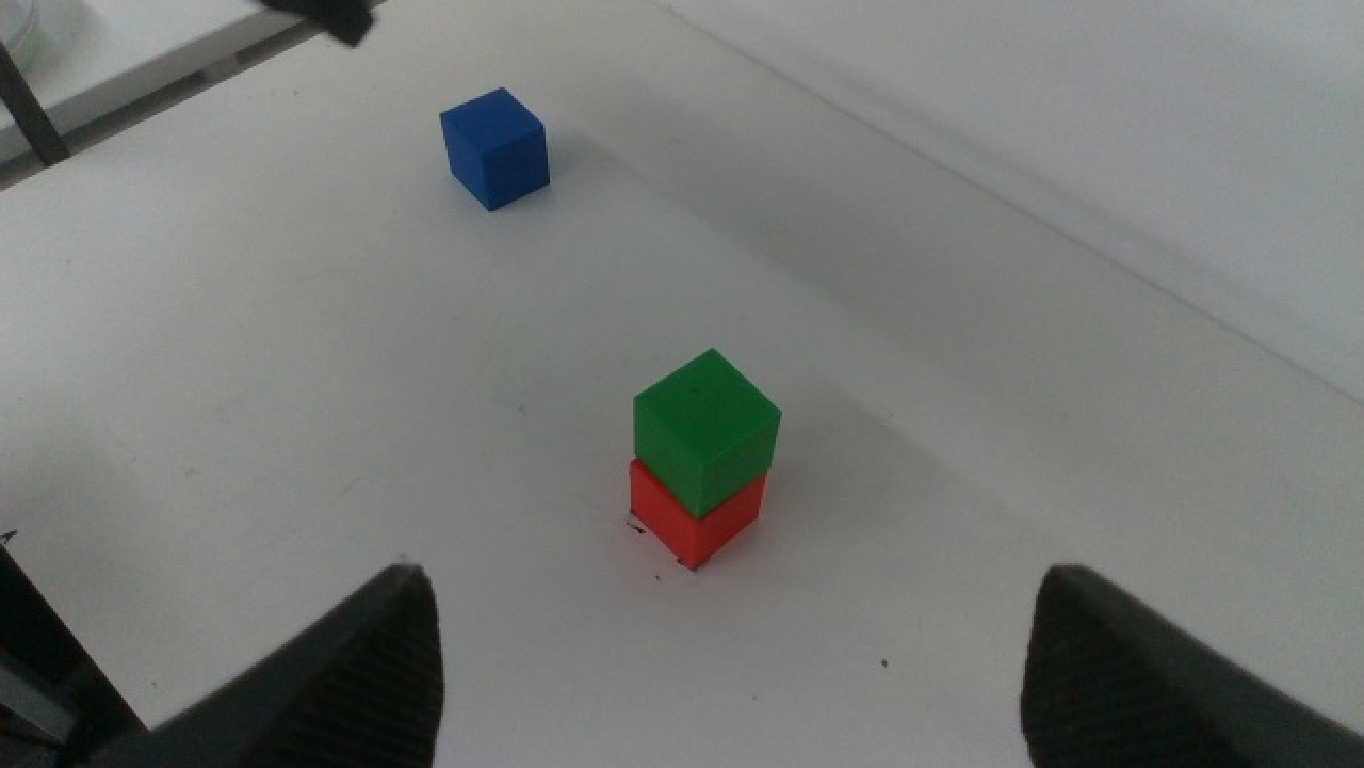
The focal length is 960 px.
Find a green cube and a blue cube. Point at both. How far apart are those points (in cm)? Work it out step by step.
Green cube: pixel (708, 419), depth ~ 43.8 cm
Blue cube: pixel (491, 126), depth ~ 62.7 cm
Difference in the image plane ~ 22.7 cm
Depth difference = 62.7 - 43.8 = 18.9 cm
Straight-line distance = sqrt(difference in the image plane**2 + depth difference**2) = sqrt(22.7**2 + 18.9**2) = 29.5 cm
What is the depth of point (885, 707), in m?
0.473
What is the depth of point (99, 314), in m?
0.592
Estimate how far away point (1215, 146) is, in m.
0.551
